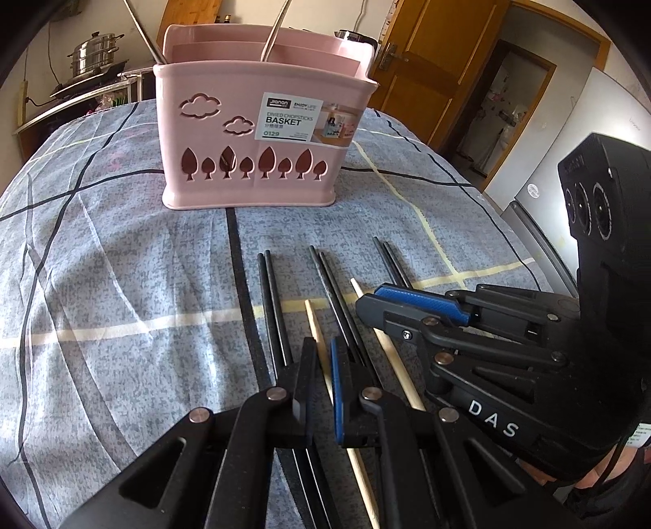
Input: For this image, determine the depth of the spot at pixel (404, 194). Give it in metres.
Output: approximately 0.251 m
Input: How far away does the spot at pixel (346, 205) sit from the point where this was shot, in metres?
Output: approximately 0.208 m
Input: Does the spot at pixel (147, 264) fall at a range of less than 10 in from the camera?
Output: yes
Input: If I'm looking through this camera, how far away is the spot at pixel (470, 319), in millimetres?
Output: approximately 117 mm
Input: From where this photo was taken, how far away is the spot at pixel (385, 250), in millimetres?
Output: approximately 187 mm
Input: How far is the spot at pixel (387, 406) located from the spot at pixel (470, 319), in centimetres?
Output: approximately 7.7 cm
